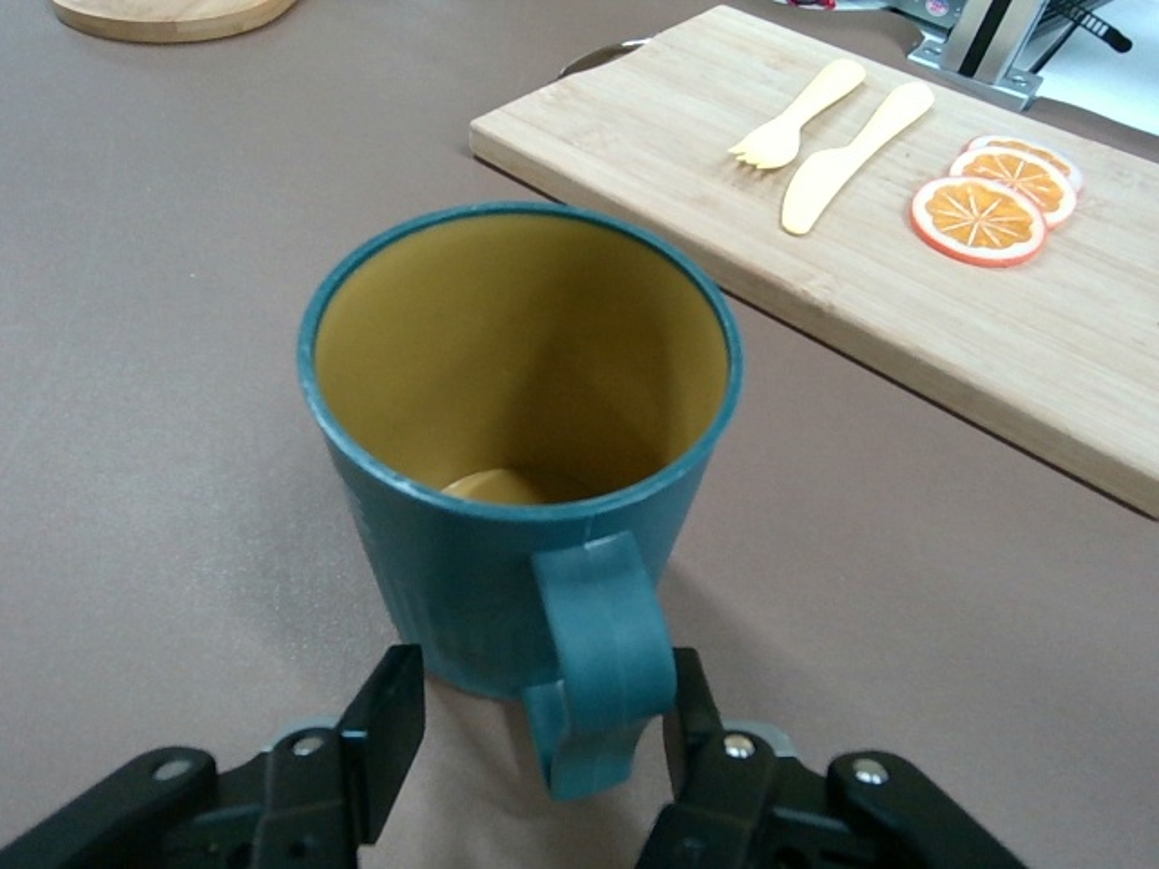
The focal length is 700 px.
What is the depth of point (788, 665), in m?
0.195
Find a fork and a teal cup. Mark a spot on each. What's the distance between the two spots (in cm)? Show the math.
Fork: at (770, 145), depth ~ 33.3 cm
Teal cup: at (520, 366), depth ~ 18.8 cm
Difference in the image plane ~ 16.1 cm
Depth difference = 33.3 - 18.8 = 14.5 cm
Total distance = sqrt(difference in the image plane**2 + depth difference**2) = sqrt(16.1**2 + 14.5**2) = 21.7 cm
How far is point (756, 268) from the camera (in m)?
0.284
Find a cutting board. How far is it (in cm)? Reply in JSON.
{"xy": [1040, 352], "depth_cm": 26.5}
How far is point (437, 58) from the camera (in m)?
0.417
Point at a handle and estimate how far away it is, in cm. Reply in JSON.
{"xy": [589, 716], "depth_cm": 10.8}
